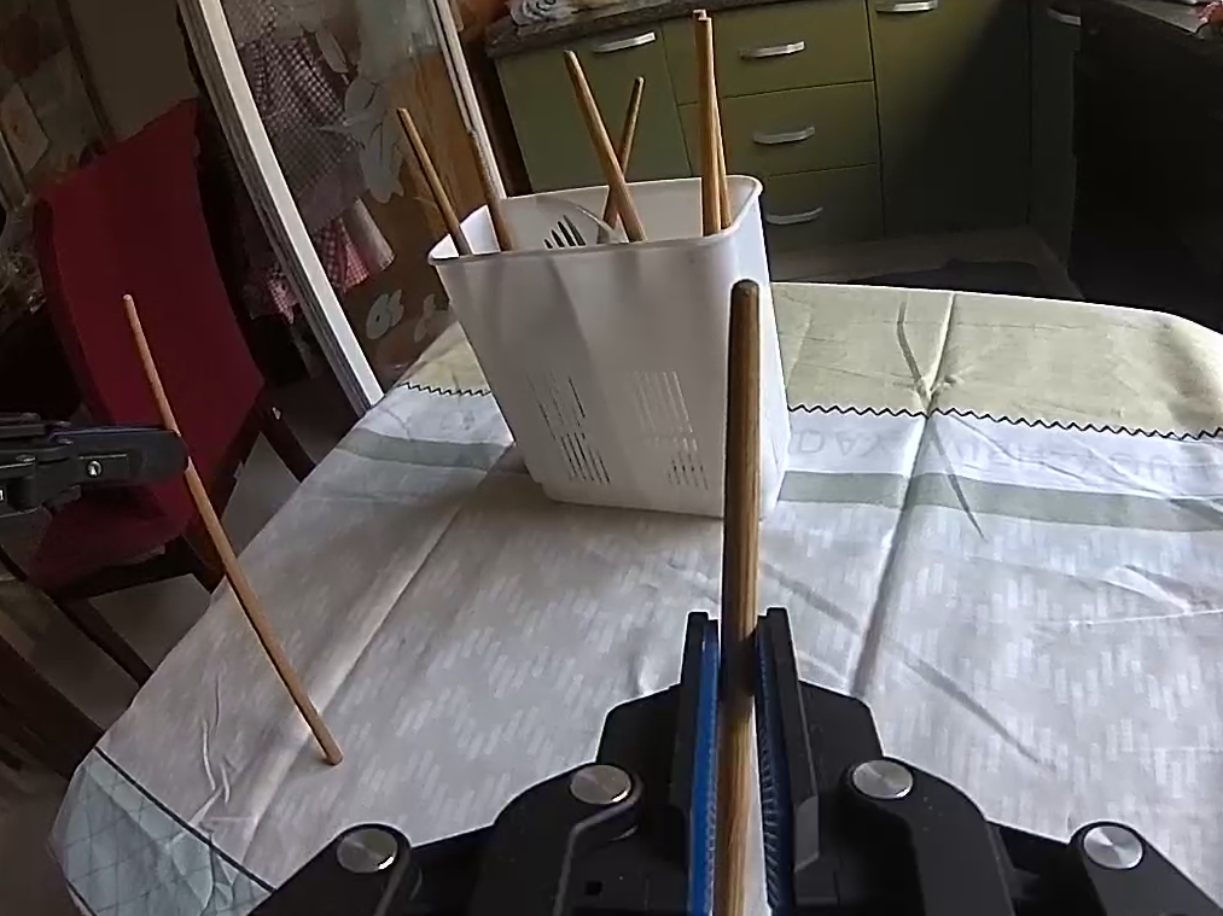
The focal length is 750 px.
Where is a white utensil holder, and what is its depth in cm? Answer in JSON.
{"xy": [599, 348], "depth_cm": 30.9}
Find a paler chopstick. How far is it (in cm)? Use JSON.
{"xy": [304, 701], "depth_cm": 28.4}
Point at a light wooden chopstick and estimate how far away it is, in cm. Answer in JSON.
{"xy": [619, 200], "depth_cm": 30.0}
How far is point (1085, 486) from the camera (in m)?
0.344
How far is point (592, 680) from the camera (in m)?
0.315
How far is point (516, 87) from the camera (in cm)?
152.8
